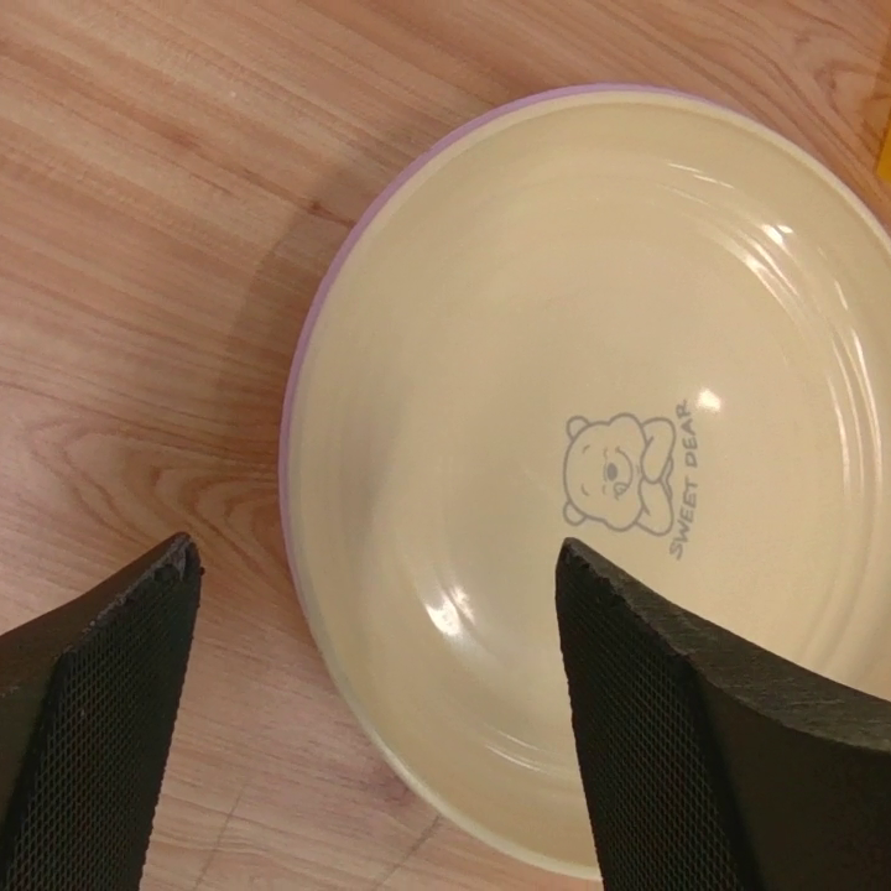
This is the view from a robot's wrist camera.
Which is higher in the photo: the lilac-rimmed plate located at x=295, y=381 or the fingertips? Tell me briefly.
The lilac-rimmed plate located at x=295, y=381 is higher in the photo.
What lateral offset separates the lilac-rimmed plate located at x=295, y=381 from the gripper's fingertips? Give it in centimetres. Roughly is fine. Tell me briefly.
About 2 cm left.
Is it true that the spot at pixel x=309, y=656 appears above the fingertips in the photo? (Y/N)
N.
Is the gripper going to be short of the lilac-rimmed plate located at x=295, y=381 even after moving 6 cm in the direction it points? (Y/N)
N.
